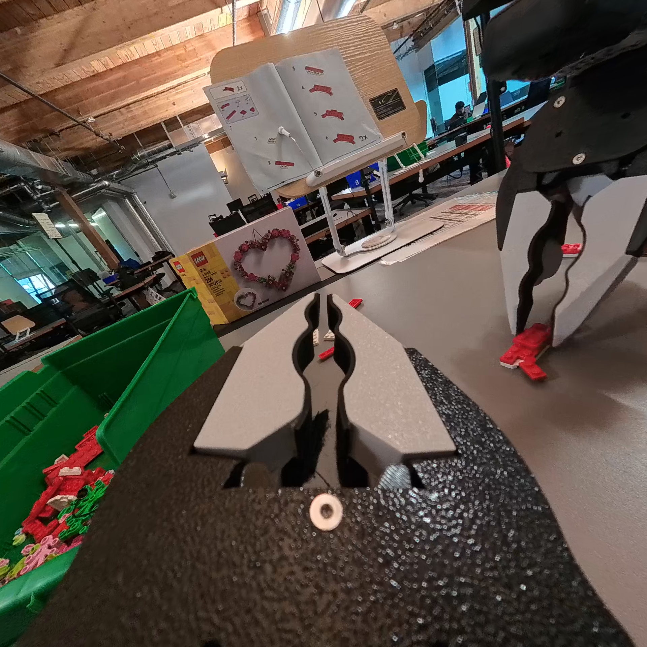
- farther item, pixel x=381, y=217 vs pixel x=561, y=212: pixel x=381, y=217
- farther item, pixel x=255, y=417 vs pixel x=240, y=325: pixel x=240, y=325
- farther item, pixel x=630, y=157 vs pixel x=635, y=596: pixel x=630, y=157
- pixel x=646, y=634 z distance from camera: 8.8 cm
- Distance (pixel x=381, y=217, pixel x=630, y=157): 492.2 cm
